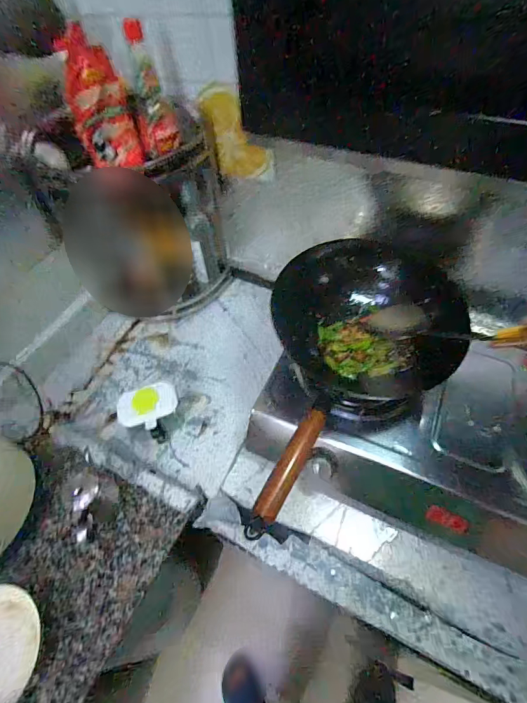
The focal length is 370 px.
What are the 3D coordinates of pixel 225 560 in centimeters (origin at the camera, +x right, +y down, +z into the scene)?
(-13.1, 71.3, 125.3)

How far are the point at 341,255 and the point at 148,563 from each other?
0.637 meters

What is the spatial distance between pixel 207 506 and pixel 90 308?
58.0cm

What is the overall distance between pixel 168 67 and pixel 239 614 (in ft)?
4.810

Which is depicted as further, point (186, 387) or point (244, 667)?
point (244, 667)

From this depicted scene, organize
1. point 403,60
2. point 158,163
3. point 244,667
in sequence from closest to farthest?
point 403,60, point 158,163, point 244,667

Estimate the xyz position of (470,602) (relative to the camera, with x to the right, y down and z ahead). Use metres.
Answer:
(0.321, 0.390, 0.570)

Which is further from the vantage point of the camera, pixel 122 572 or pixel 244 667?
pixel 244 667

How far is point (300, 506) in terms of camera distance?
0.655 meters

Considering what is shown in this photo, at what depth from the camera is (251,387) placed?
2.701 feet

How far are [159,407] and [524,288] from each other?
0.739m

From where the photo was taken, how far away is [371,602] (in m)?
0.586

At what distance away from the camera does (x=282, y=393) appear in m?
0.679

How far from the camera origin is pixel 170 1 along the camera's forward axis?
60.6 cm

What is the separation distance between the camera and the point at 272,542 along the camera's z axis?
644 millimetres

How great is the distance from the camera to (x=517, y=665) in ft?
1.729

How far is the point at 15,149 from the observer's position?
691 mm

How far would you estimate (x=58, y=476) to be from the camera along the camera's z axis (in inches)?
27.35

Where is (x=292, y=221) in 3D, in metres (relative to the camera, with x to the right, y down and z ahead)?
(0.065, -0.291, 0.825)

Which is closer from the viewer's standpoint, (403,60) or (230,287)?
(403,60)

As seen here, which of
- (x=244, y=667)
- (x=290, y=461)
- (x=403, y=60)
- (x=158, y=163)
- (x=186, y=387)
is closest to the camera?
(x=290, y=461)

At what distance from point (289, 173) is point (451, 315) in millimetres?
415

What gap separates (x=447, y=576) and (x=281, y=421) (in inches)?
14.15
